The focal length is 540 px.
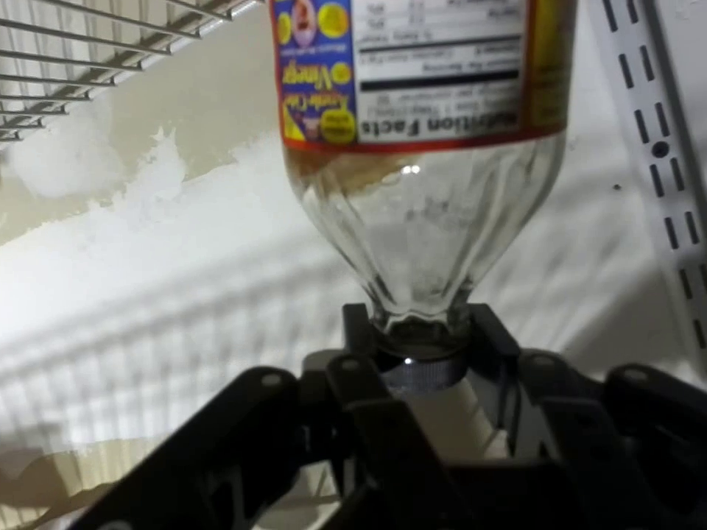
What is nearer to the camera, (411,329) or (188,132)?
(411,329)

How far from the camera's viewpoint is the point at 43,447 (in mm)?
515

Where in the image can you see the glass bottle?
(426, 184)

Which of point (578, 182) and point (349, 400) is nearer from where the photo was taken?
point (349, 400)

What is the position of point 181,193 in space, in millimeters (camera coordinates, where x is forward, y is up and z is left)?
(410, 55, 133)

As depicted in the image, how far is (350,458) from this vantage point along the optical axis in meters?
0.11

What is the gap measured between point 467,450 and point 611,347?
0.399 ft

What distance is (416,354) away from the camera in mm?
146

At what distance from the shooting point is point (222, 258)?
16.33 inches

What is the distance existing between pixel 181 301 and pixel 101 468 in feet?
0.67

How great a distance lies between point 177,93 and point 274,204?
0.11 meters

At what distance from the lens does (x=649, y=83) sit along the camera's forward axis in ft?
1.03

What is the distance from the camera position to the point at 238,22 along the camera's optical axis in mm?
366

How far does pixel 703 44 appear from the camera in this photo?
11.96 inches

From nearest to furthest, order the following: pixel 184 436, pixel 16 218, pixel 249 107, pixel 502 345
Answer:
pixel 184 436 < pixel 502 345 < pixel 249 107 < pixel 16 218

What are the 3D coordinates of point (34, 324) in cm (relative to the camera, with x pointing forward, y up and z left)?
(47.8, -5.5, 29.2)

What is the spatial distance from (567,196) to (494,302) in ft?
0.27

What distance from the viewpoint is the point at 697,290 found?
33.0 cm
